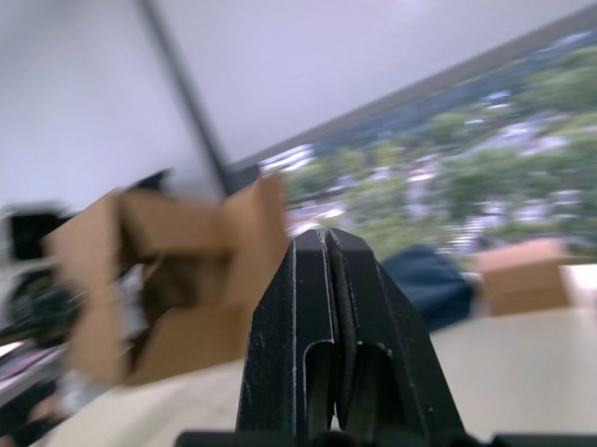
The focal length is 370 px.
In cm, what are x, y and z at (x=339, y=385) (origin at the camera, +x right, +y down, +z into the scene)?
(0.7, 2.9, 6.5)

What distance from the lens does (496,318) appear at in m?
0.491

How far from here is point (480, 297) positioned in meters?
0.502

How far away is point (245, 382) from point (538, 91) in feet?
3.262

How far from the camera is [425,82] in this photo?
2.696 ft

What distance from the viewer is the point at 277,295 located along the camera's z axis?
7.1cm

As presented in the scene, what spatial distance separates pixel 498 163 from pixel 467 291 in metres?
0.567

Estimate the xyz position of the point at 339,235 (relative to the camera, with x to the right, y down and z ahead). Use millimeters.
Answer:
(10, 3, 87)

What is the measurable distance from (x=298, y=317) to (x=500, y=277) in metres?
0.495

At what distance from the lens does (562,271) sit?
449mm

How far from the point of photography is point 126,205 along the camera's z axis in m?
0.164

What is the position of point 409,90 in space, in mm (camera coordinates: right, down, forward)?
(259, -307, 840)

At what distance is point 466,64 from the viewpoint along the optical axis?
2.555 ft

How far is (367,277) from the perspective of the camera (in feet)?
0.235

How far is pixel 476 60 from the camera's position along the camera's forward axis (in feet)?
2.529
